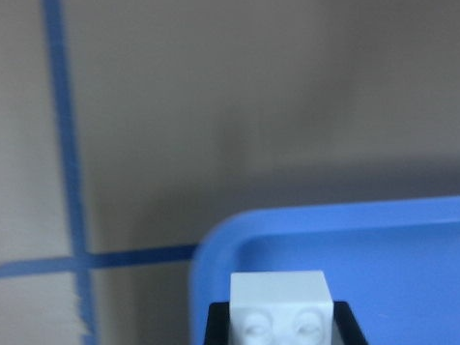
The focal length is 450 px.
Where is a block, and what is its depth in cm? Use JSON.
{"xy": [280, 309], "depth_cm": 13.6}
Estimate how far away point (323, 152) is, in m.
0.25
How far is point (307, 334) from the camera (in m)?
0.14
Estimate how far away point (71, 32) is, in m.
0.23
